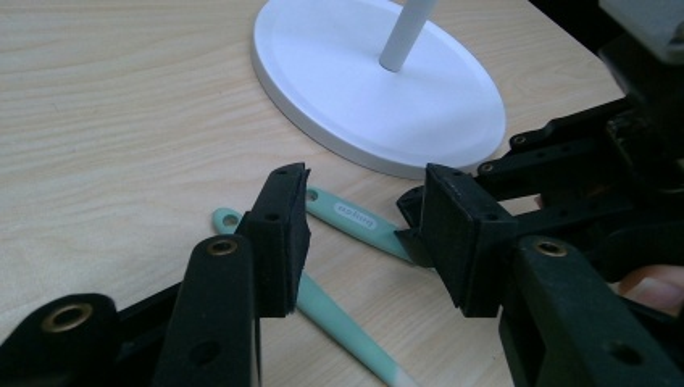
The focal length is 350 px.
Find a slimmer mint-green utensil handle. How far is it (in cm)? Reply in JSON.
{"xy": [350, 218], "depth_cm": 18.4}
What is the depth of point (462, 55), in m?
0.324
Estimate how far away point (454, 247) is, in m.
0.088
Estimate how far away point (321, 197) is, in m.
0.185
